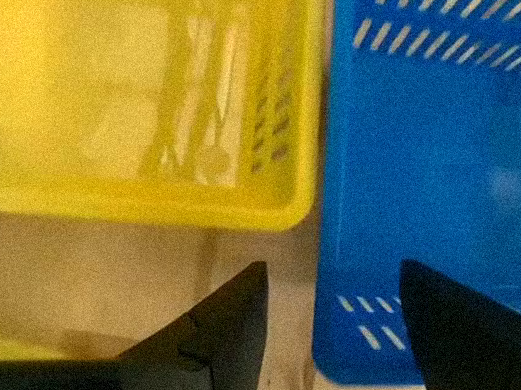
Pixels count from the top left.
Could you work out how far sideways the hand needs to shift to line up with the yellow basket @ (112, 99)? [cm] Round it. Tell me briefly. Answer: 7 centimeters to the left, more or less.
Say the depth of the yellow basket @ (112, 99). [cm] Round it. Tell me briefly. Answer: Around 13 centimeters.
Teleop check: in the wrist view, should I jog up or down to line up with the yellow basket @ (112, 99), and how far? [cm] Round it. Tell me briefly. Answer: Just 4 centimeters up.
